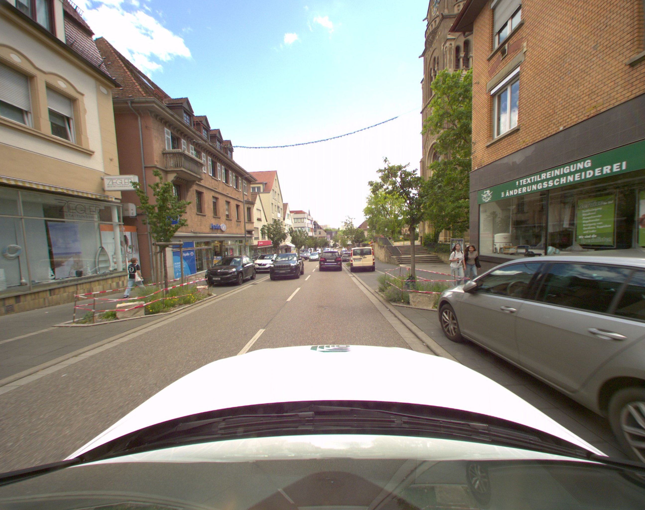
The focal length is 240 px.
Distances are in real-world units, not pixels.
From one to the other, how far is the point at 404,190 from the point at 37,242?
12450mm

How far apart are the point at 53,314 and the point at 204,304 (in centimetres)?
386

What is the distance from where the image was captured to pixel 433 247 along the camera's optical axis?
26.0 meters

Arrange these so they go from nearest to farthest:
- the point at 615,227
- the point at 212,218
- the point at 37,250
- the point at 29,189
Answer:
the point at 615,227, the point at 29,189, the point at 37,250, the point at 212,218

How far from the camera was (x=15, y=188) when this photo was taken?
713 centimetres

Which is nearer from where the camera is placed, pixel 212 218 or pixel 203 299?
pixel 203 299

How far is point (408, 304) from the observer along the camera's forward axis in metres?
6.59

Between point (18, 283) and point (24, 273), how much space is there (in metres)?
0.40

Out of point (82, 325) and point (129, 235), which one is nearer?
point (82, 325)

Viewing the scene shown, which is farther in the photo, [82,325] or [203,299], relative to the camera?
[203,299]

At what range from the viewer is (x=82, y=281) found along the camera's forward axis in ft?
29.6

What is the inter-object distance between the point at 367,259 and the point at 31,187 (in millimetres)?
16168

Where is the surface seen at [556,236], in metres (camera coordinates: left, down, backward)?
(-8.68, -0.62, -9.12)

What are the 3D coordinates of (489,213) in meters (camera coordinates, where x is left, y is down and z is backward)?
(-6.80, -1.65, -10.10)

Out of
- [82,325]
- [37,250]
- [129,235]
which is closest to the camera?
[82,325]

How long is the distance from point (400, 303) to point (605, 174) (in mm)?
5433

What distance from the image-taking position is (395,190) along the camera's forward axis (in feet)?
25.4

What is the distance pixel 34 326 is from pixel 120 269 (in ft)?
18.4

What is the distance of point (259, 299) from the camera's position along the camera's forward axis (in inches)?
330

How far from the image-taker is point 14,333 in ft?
17.3

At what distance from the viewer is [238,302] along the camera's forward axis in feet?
26.8

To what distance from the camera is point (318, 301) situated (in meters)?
7.73

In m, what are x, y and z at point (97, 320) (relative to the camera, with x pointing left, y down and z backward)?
(5.80, 1.66, -6.10)
